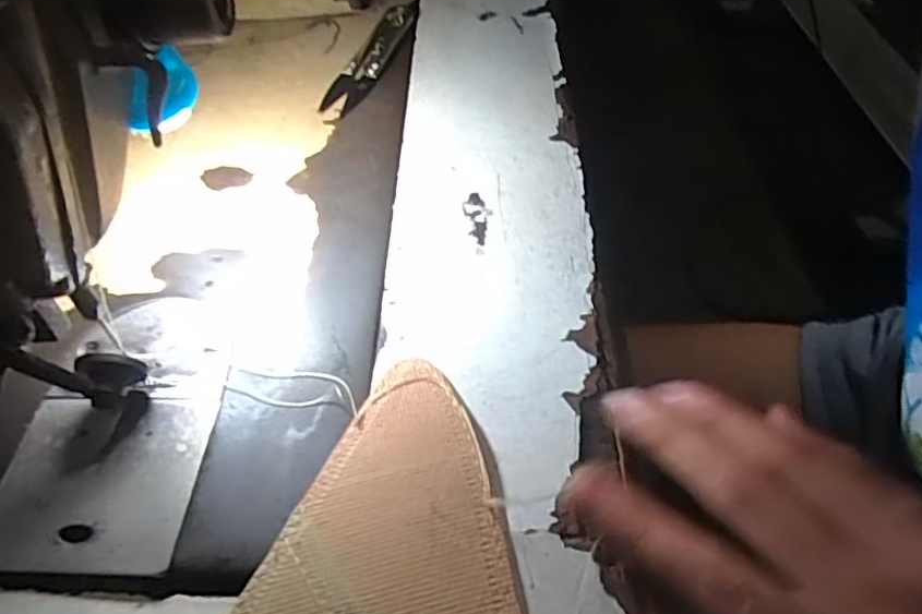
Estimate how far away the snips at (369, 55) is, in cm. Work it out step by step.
Endpoints: (409, 2), (330, 109)
Physical span ≈ 7.5 cm
Apparent span = √((409 - 330)² + (109 - 2)²) = 133 px
Focal length ≈ 660 px
Depth = focal length × physical span / apparent span = 660 × 7.5 / 133 = 37.2 cm
